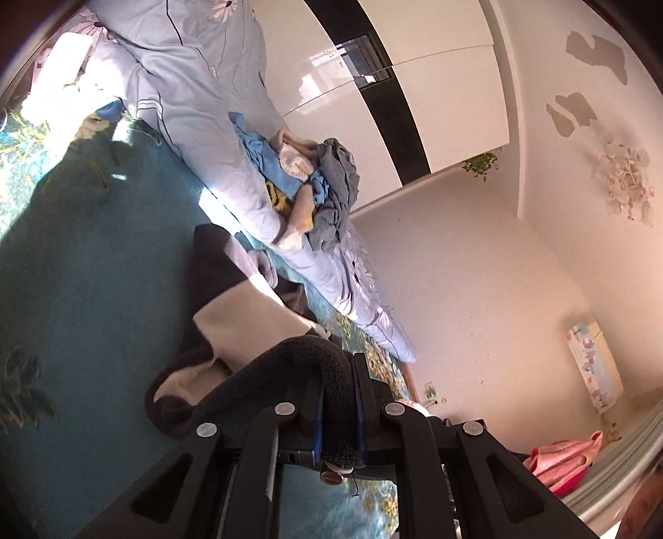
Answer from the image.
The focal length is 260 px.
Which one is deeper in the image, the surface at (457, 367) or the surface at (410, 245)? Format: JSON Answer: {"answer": "surface at (410, 245)"}
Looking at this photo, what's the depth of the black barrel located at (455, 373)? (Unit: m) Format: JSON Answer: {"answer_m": null}
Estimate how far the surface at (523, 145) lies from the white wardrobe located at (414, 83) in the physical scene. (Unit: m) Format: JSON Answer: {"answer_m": 1.39}
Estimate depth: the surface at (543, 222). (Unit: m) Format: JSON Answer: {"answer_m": 2.10}
